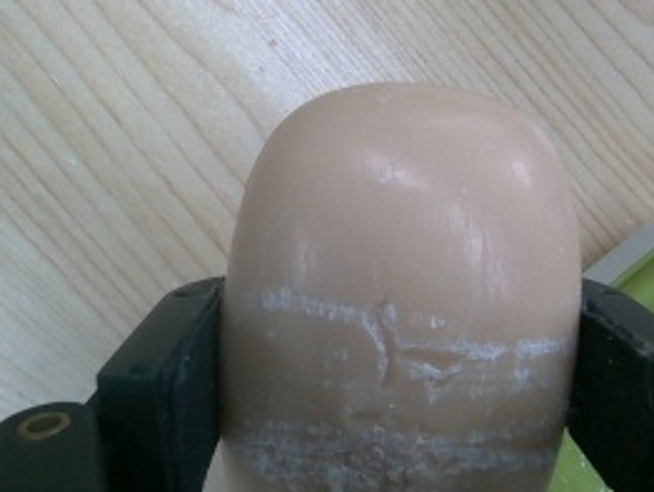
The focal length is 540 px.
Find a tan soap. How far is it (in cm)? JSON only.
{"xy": [400, 295], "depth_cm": 7.5}
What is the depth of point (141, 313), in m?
0.152
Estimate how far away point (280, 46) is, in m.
0.149
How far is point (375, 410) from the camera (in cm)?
7.7
